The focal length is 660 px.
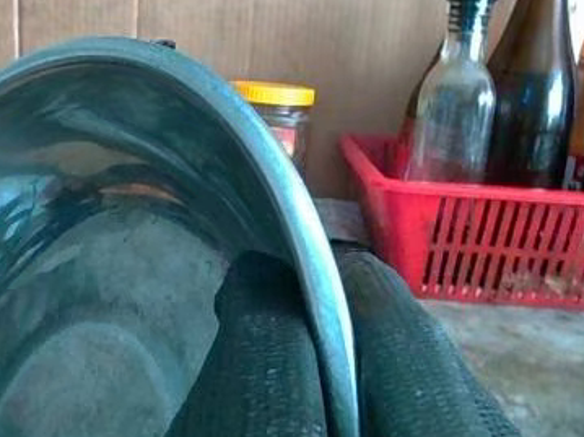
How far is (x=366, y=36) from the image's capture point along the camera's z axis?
2.068ft

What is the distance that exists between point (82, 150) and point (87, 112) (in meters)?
0.01

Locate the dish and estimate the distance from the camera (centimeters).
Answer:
[12, 372], 16.0 centimeters

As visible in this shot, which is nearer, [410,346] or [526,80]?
[410,346]

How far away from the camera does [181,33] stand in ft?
2.05

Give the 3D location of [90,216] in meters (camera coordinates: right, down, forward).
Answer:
(-0.049, 0.000, 0.159)

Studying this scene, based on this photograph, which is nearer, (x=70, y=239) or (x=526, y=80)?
(x=70, y=239)

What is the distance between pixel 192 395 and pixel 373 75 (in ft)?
1.98

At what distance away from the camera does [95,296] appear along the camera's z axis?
155mm

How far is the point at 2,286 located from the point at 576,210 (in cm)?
36.8

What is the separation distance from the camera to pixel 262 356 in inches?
2.60

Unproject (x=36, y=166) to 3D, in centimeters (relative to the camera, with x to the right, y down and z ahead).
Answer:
(-6.1, -1.2, 15.3)

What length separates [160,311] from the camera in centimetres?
14.3

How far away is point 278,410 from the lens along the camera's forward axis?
60mm

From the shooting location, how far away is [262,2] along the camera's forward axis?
620 millimetres

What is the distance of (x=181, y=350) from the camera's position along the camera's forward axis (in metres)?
0.14

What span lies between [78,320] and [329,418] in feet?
0.34
